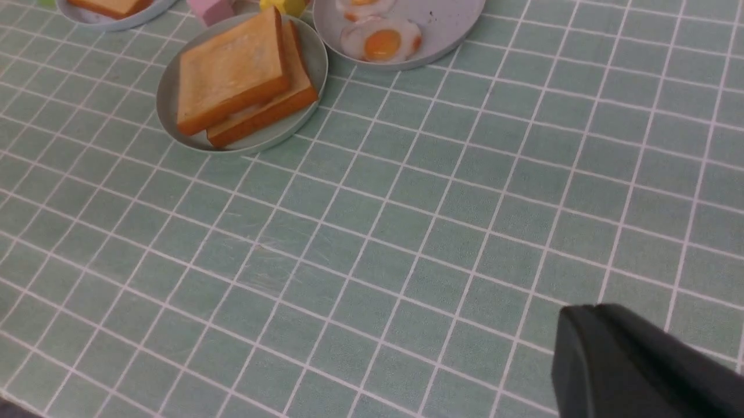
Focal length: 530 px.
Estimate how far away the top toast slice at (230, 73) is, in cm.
50.3
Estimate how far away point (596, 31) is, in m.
0.52
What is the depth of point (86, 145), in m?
0.57
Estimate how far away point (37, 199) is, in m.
0.55
